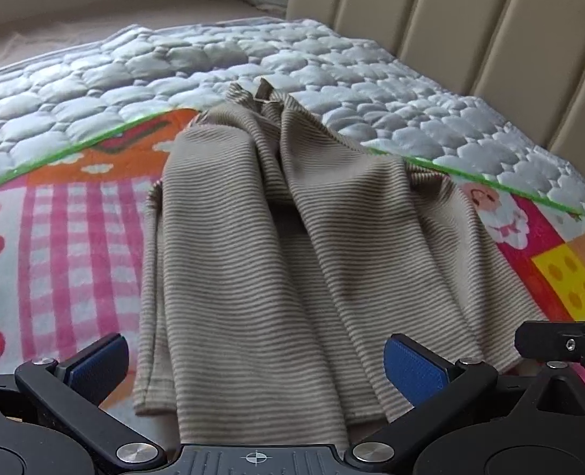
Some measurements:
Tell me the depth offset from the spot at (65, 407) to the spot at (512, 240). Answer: From the camera, the spot at (512, 240) is more distant than the spot at (65, 407) by 327 mm.
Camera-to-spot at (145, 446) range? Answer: As far as I can tell, the spot at (145, 446) is 61 mm from the camera.
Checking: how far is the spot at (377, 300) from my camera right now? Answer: The spot at (377, 300) appears at a camera distance of 283 mm.
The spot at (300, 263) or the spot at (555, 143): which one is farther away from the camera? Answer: Of the spot at (300, 263) and the spot at (555, 143), the one sitting further away is the spot at (555, 143).
